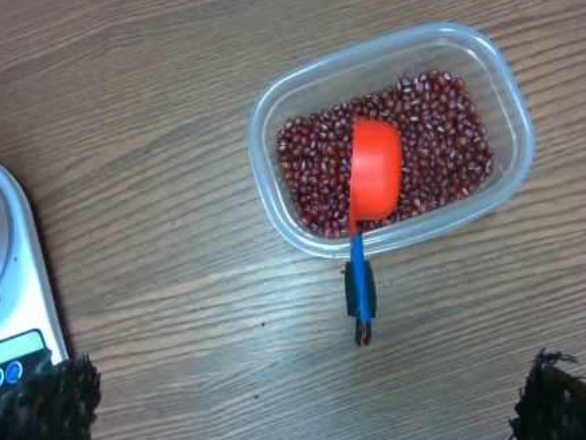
Which one is less deep in the scene, the point at (372, 183) or the point at (31, 207)? Answer in a sentence.
The closer one is the point at (372, 183).
Which one is less deep in the scene, the point at (356, 207) or the point at (39, 268)? Answer in a sentence.
The closer one is the point at (356, 207).
Guess how far the point at (23, 319) is from the lens. Answer in a sentence.
It's 315mm away.
Check whether the distance from the camera to the point at (3, 293) is below 770mm.
Yes
Checking: how far is the point at (436, 396) from my camera right now? Answer in a sentence.
It's roughly 296mm from the lens.
Distance from the point at (39, 268) to the point at (3, 293)? Tell me briefly.
Around 28mm, point to point.
Taking depth into account, what's the distance between the point at (372, 183) and the point at (356, 207)? Tell me briefly.
Just about 17mm.
